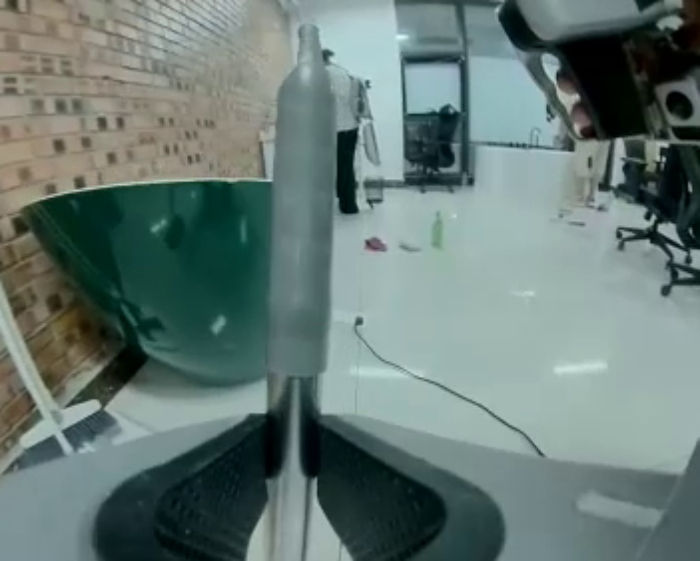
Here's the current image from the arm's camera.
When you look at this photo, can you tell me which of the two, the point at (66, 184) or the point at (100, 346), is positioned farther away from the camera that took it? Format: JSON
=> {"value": "point at (100, 346)"}
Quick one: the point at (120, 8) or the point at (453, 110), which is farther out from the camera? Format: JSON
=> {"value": "point at (453, 110)"}
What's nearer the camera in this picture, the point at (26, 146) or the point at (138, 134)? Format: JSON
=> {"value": "point at (26, 146)"}
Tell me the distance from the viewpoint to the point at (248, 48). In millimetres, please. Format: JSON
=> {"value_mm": 1857}
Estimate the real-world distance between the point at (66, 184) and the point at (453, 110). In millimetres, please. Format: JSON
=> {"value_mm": 4296}
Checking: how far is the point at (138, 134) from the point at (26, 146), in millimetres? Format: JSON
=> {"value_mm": 478}
